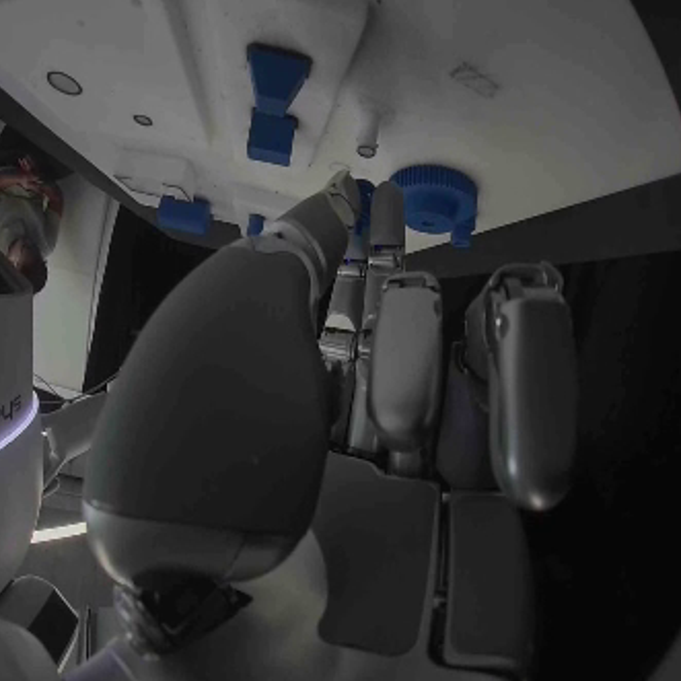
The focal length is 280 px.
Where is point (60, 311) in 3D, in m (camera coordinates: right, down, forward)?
(-1.513, -0.066, 1.034)

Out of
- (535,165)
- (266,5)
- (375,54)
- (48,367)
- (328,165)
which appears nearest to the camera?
(266,5)

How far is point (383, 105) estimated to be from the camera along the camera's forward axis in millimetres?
106

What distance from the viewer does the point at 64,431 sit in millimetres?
369

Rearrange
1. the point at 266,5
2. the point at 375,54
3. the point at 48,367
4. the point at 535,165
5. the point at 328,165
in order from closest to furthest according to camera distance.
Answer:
the point at 266,5 → the point at 375,54 → the point at 535,165 → the point at 328,165 → the point at 48,367

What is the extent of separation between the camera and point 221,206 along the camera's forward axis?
0.283 m

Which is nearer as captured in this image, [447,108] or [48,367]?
[447,108]

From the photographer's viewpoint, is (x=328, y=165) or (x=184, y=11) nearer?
(x=184, y=11)

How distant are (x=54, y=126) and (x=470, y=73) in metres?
0.279

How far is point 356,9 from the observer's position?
0.191 ft

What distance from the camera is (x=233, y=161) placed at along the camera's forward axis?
0.572ft

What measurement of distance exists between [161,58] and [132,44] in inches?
0.52

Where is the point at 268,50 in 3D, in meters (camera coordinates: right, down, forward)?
(-0.022, -0.078, 0.071)

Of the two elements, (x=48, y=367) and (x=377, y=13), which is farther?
(x=48, y=367)

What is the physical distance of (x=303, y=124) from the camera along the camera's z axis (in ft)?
0.373

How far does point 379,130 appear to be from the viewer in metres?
0.124

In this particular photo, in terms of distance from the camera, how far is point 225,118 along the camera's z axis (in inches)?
4.94

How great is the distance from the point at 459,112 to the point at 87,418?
27.09 inches

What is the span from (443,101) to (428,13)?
0.127 feet

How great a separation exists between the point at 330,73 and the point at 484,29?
0.055m

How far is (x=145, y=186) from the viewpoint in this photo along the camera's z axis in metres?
0.188

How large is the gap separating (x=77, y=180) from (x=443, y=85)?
69.53 inches

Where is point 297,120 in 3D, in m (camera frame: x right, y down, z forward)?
(-0.018, -0.080, 0.110)
